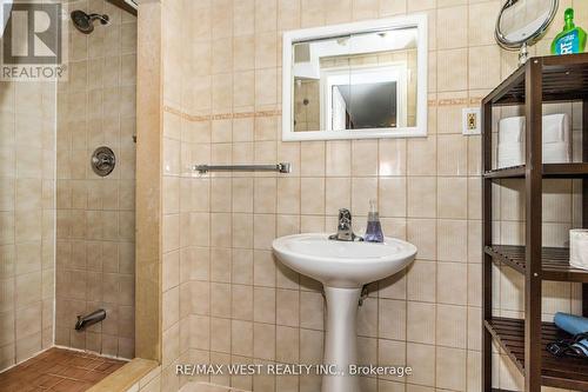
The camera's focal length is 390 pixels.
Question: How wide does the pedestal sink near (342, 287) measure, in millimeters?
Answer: 582 millimeters

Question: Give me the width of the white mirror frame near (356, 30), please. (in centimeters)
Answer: 66.0 centimeters

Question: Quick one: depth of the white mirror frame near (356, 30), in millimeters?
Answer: 1739 millimeters

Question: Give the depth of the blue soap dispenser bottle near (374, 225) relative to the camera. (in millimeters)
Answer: 1624 millimeters

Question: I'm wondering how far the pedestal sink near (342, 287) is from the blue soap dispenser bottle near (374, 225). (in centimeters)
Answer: 30.9 centimeters

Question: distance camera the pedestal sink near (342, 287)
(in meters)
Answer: 1.481 meters

